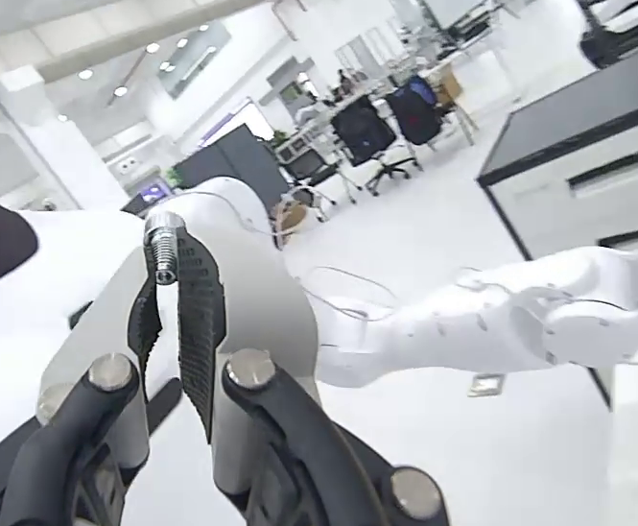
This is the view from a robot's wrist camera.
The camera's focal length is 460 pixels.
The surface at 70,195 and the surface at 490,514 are 484 centimetres apart.
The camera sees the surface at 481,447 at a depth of 162 centimetres.
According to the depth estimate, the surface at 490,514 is 138 centimetres from the camera.
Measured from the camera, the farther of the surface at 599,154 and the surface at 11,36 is the surface at 11,36.
